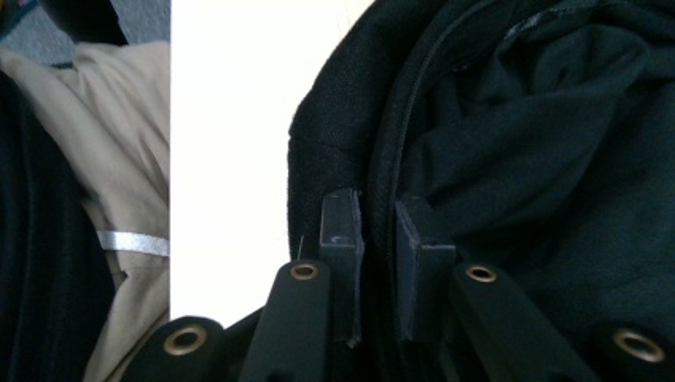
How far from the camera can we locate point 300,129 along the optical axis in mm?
97

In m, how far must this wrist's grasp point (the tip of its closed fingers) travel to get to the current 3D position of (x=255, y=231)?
0.05

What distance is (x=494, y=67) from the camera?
12.2cm

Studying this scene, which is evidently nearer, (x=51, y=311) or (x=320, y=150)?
(x=320, y=150)

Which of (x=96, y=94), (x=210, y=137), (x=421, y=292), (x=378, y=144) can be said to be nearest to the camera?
(x=421, y=292)

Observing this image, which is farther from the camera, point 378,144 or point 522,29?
point 522,29

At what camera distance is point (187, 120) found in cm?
15.2

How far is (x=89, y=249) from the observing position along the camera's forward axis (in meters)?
0.21

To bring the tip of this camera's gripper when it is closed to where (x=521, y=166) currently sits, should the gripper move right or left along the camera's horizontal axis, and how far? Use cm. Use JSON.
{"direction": "right", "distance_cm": 5.2}

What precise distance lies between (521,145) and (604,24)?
7.5cm

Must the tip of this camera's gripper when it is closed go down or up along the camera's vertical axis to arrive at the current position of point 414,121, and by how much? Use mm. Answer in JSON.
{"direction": "up", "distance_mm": 30}

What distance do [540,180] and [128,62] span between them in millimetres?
304

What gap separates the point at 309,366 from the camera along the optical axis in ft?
0.15

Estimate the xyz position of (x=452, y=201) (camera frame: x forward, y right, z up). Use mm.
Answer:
(110, 37, -3)

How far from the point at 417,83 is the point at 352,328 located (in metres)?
0.06

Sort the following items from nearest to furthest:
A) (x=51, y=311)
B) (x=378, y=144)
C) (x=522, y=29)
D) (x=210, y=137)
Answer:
(x=378, y=144) → (x=522, y=29) → (x=210, y=137) → (x=51, y=311)

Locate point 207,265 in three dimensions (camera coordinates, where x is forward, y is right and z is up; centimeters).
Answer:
(13.7, -5.1, -2.9)

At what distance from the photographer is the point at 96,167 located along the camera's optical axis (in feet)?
0.76

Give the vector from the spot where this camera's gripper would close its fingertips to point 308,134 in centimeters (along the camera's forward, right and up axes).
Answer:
(-1.7, -1.7, 2.2)

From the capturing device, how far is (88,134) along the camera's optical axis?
9.36 inches

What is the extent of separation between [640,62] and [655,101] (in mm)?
20

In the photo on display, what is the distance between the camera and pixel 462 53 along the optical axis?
4.39 inches

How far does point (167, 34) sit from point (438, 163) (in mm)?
1035

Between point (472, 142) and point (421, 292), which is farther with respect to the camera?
point (472, 142)

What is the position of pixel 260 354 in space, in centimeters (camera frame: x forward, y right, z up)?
(4.9, -1.1, -2.3)

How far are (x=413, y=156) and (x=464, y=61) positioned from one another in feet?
0.14

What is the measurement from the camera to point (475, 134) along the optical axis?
0.11 m
